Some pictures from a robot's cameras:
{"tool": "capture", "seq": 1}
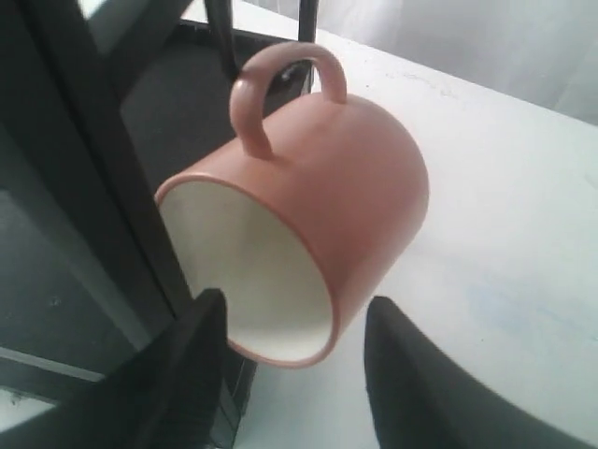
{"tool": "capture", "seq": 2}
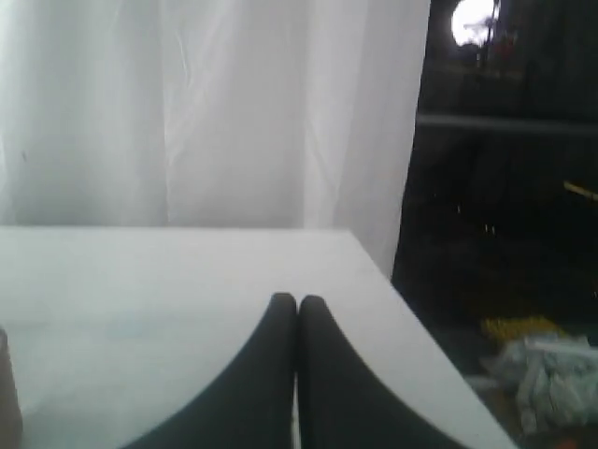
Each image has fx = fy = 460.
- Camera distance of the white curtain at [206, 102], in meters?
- Its depth is about 0.775 m.
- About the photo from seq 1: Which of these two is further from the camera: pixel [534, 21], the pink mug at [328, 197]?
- The more distant is pixel [534, 21].
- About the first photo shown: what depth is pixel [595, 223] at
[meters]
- Somewhere near 0.451 m.
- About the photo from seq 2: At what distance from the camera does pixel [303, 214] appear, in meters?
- About 0.885 m from the camera.
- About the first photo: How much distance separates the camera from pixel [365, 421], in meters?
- Looks like 0.347 m.
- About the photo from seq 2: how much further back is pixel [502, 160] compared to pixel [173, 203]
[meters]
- By about 1.152 m.
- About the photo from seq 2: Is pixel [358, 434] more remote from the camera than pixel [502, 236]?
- No.
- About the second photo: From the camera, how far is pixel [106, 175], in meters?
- 0.784 m or so.
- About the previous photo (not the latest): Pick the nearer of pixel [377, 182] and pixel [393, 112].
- Pixel [377, 182] is the nearer one.
